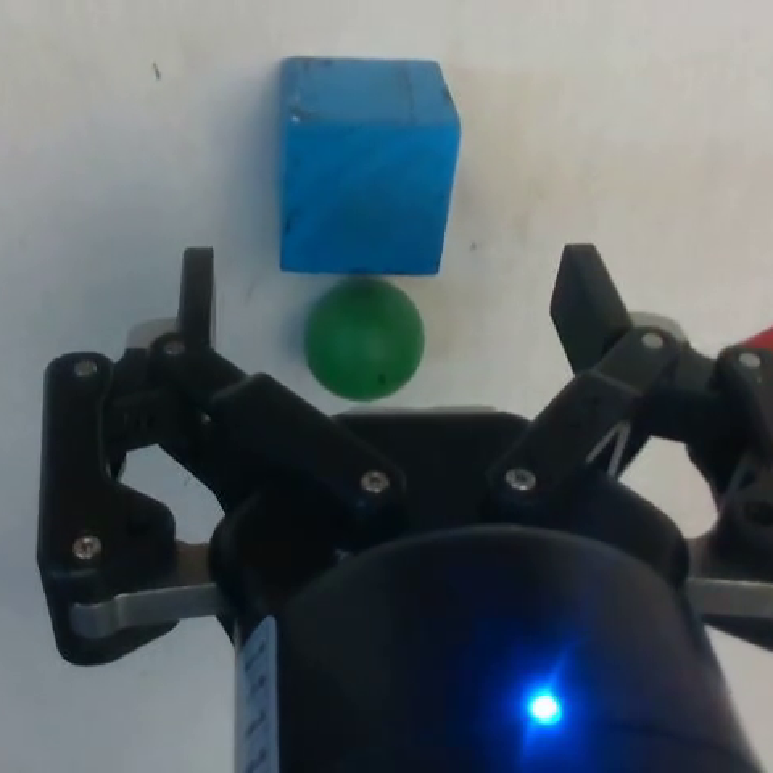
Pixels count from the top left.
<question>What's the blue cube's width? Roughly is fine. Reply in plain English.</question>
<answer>Roughly 5 centimeters.</answer>
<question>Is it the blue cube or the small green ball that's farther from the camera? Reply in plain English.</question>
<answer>The small green ball.</answer>
